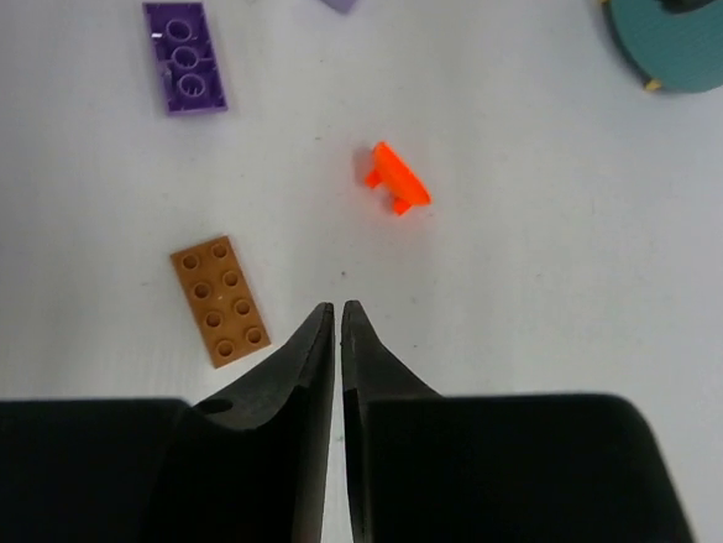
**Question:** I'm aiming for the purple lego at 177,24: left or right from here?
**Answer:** I'd say left.

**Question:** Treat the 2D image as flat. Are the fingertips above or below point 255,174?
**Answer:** The fingertips appear below point 255,174 in the 2D image.

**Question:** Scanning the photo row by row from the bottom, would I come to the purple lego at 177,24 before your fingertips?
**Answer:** No.

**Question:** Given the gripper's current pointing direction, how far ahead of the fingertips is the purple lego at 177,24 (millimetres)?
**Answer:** That'd be 180 millimetres.

